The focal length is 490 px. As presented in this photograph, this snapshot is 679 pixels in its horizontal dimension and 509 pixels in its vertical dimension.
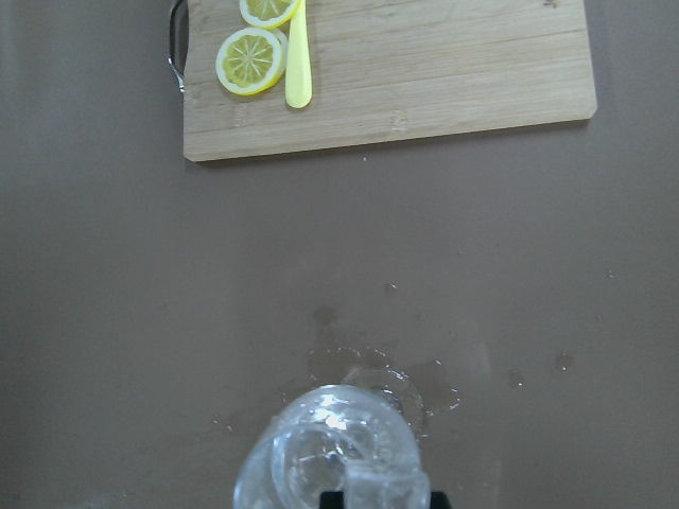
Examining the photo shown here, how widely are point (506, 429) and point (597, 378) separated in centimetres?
7.4

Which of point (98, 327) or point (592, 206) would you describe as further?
point (98, 327)

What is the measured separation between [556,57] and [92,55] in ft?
1.370

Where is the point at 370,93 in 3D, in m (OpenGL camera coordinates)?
(0.024, 0.127, -0.392)

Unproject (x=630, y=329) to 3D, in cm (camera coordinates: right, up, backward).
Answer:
(20.5, -5.4, -34.7)

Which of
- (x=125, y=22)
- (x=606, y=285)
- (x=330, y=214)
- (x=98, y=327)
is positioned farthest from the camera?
(x=125, y=22)

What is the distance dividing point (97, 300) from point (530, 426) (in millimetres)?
372

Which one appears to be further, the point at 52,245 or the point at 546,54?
the point at 52,245

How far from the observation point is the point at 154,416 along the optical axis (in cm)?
41.0

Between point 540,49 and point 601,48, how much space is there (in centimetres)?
5.0

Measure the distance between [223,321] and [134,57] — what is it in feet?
0.875

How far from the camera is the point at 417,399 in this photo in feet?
1.212

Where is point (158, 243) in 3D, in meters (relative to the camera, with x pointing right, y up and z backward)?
(-0.160, 0.008, -0.432)

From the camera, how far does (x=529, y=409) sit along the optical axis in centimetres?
35.3

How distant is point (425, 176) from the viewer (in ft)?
1.285

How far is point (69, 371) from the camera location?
432mm

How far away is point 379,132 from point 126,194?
0.772 ft

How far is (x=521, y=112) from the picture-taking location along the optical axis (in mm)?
368

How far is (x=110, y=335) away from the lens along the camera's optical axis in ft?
1.407

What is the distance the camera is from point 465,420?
0.361 meters

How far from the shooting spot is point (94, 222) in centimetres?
44.7

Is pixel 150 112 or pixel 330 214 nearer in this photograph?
pixel 330 214

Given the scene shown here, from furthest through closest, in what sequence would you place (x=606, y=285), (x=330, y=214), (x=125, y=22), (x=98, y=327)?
(x=125, y=22) > (x=98, y=327) > (x=330, y=214) > (x=606, y=285)
